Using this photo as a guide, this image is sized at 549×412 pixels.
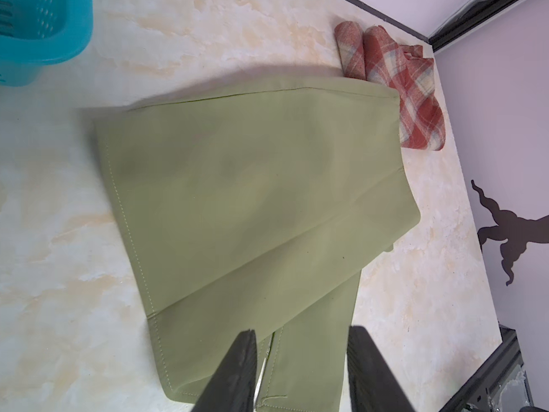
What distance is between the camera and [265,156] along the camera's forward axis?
0.322 m

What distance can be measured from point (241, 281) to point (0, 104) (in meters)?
0.241

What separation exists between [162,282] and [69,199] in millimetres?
101

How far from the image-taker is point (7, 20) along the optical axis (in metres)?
0.239

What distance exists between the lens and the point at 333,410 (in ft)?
1.087

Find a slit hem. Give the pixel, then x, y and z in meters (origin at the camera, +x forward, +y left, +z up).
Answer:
[286,381], at (0.320, -0.015, -0.178)

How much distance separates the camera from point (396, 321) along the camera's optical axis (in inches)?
17.24

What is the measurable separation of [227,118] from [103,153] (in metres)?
0.121

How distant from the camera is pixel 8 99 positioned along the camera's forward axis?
9.39 inches

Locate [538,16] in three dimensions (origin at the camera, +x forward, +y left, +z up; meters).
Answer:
(0.548, -0.593, 0.398)

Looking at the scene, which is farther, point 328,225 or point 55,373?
point 328,225

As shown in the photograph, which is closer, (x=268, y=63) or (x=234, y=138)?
(x=234, y=138)

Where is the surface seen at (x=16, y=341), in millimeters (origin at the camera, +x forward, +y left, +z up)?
(225, 182, -89)

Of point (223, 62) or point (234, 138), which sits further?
point (223, 62)

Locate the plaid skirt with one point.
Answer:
[415,106]

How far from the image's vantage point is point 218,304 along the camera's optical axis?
286mm

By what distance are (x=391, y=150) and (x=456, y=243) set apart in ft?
0.977

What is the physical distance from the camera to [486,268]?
69.4cm

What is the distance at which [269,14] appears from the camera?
401 mm
